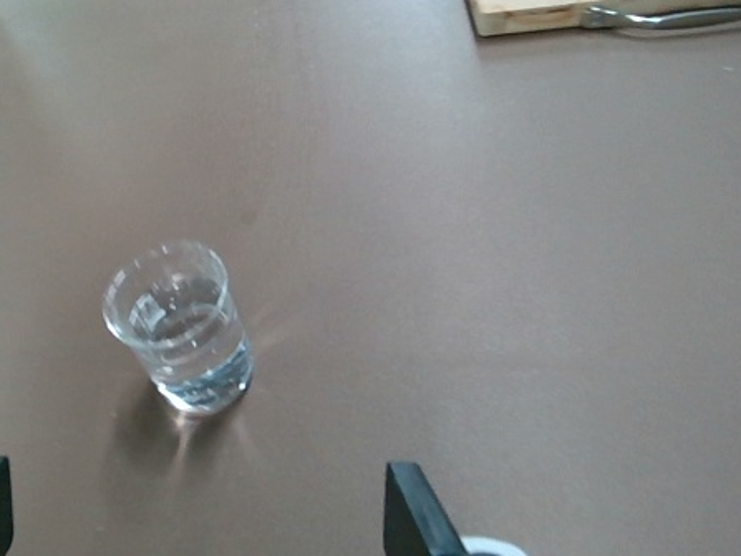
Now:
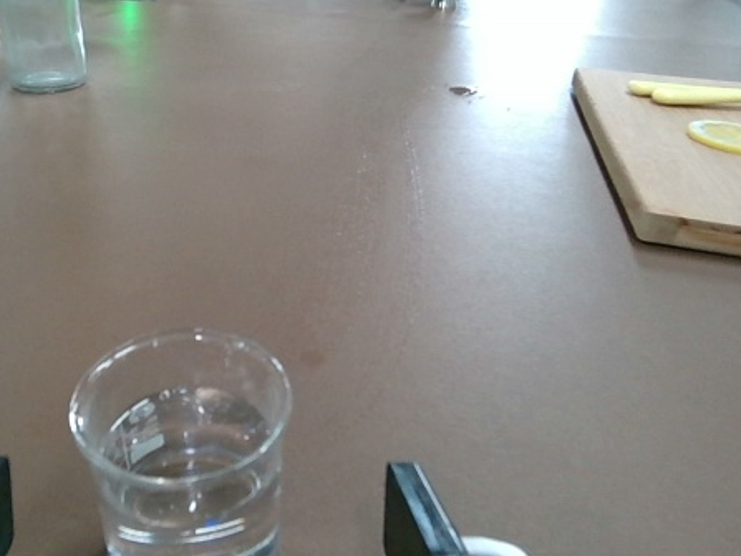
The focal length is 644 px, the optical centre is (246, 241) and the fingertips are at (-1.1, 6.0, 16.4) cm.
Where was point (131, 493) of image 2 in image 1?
[156, 352]
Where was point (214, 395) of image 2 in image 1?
[183, 277]
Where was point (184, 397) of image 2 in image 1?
[166, 284]
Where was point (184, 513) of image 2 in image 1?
[191, 349]
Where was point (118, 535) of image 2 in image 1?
[156, 373]
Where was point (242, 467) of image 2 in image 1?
[214, 313]
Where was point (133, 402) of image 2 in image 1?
[137, 298]
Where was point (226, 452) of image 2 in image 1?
[202, 305]
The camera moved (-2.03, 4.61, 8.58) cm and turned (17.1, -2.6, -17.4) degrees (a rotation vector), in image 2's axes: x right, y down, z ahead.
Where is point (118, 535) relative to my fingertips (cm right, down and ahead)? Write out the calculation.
Match in image 1: (156, 373)
Lens distortion: small
Corrected for the turn = (156, 373) rotated by (-17.1, 2.6, 17.4) degrees = (107, 554)
Shift in y = 554 − 535 = 19 px
Pixels from centre = 554 − 241 = 313 px
Depth = (focal length × move down − pixels from centre × move ahead) ÷ shift = (644 × 4.61 − 313 × 8.58) ÷ 19 = (2968.84 − 2685.54) ÷ 19 = 283.3 ÷ 19 = 14.9 cm
Right of the camera = (x − centre x) × depth ÷ focal length = (118 − 246) × 14.9 ÷ 644 = -3.0 cm
Down from the camera = (y − centre y) × depth ÷ focal length = (535 − 241) × 14.9 ÷ 644 = 6.8 cm
From the fingertips = (right, down, depth) − fingertips = (-3.0, 6.8, 14.9) − (-1.1, 6.0, 16.4) = (-1.9, 0.8, -1.5) cm
Between the fingers? yes
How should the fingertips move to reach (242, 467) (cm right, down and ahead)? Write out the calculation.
Match in image 1: (214, 313)
Lens distortion: small
Corrected for the turn = (214, 313) rotated by (-17.1, 2.6, 17.4) degrees = (189, 507)
Shift in x = 189 − 242 = -53 px
Pixels from centre = 189 − 246 = -57 px
Depth = (focal length × move right − pixels from centre × move ahead) ÷ shift = (644 × (-2.03) − (-57) × 8.58) ÷ (-53) = (-1307.32 − (-489.06)) ÷ (-53) = -818.26 ÷ (-53) = 15.4 cm
Right of the camera = (x − centre x) × depth ÷ focal length = (242 − 246) × 15.4 ÷ 644 = -0.1 cm
Down from the camera = (y − centre y) × depth ÷ focal length = (467 − 241) × 15.4 ÷ 644 = 5.4 cm
From the fingertips = (right, down, depth) − fingertips = (-0.1, 5.4, 15.4) − (-1.1, 6.0, 16.4) = (1.0, -0.6, -1.0) cm
Between the fingers? yes
